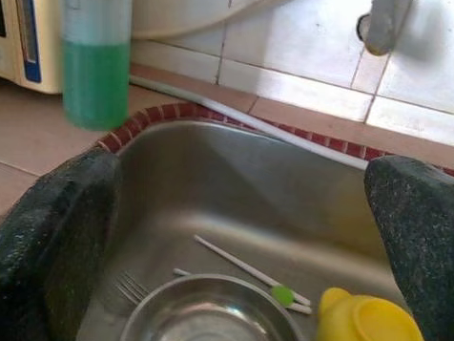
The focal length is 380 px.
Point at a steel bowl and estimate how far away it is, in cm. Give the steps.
Pixel: (206, 327)
Opposite edges: (126, 324), (293, 324)
Size in pixels = 293 - 126 = 167 px
Real size: about 15.4 cm
Depth = focal length * real size / size in pixels = 380 * 15.4 / 167 = 35.0 cm
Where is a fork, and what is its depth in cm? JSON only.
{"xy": [129, 285], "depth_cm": 39.7}
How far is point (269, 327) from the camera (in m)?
0.377
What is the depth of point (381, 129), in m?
0.457
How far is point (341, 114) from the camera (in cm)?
47.0
